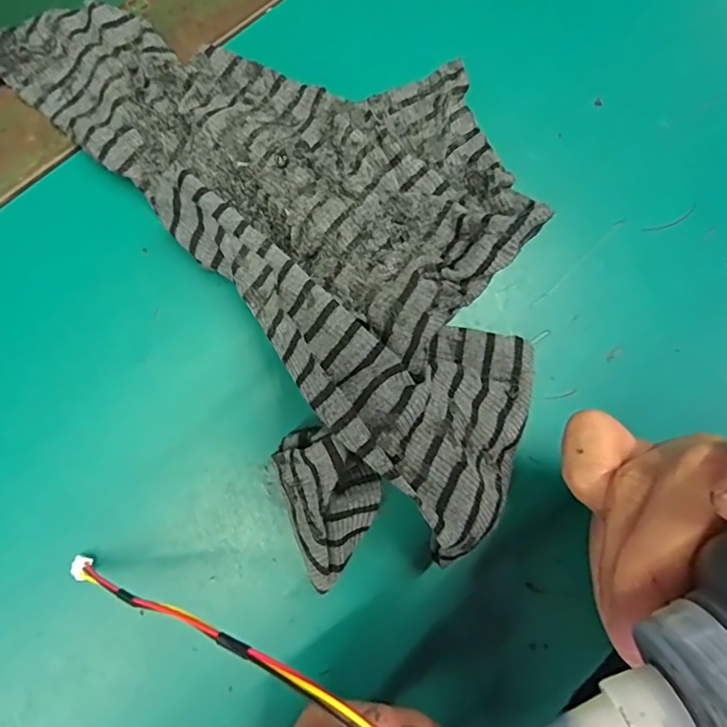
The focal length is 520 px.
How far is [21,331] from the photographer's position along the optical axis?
0.207 metres

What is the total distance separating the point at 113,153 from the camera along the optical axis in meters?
0.211

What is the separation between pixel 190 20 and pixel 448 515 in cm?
24.9

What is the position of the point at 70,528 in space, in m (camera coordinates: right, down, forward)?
(-0.116, 0.065, 0.195)

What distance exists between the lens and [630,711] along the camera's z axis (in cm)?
11.2

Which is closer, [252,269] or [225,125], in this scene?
[252,269]

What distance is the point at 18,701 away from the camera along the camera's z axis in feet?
0.585

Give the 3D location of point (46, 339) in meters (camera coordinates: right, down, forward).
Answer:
(-0.136, -0.010, 0.208)

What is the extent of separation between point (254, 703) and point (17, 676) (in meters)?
0.088

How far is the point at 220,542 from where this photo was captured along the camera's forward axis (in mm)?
200

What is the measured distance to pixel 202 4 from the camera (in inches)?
9.47

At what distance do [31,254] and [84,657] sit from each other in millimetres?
165

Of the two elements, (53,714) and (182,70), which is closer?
(53,714)

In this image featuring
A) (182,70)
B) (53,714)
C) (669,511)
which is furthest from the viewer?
(182,70)

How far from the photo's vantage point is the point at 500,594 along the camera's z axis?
213 mm

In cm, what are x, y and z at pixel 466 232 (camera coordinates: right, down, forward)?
(4.0, -5.2, 21.2)

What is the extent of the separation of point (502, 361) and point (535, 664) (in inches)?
4.52

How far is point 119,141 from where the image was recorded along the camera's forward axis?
212 millimetres

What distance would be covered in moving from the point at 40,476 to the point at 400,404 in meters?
0.146

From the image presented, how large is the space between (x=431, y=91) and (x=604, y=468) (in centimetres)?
17.2

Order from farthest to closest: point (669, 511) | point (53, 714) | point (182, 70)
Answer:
point (182, 70), point (53, 714), point (669, 511)

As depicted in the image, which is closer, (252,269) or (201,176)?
(252,269)

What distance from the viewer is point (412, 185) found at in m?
0.222
